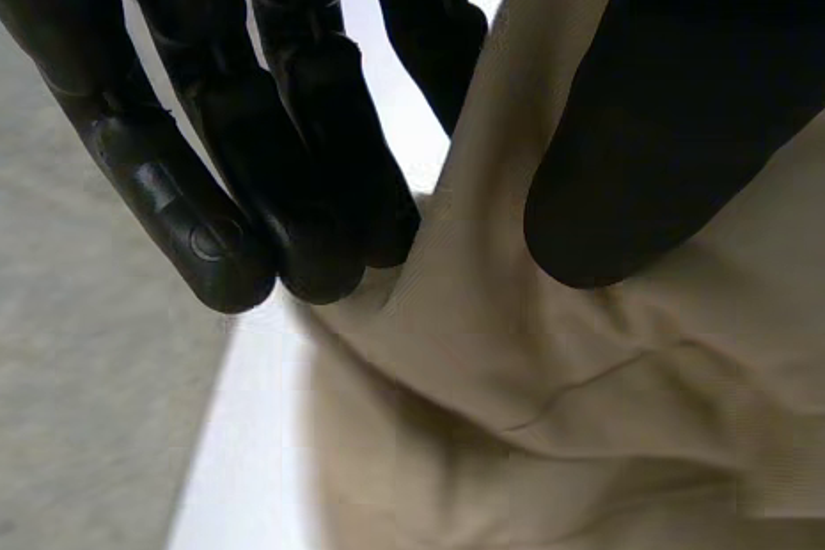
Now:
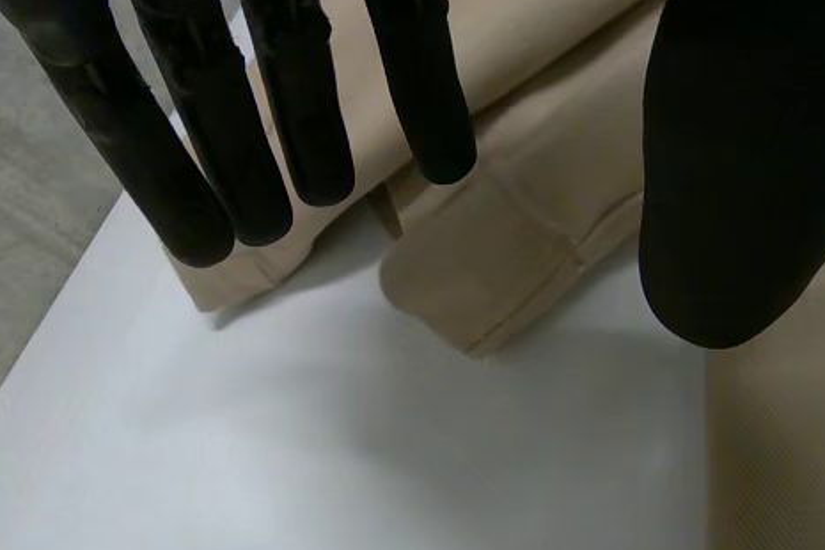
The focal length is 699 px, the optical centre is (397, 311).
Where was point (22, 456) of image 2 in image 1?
[254, 470]
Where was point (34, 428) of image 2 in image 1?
[258, 442]
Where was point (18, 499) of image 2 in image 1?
[265, 510]
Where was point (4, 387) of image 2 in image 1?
[212, 413]
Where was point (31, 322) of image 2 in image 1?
[220, 348]
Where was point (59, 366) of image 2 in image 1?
[265, 379]
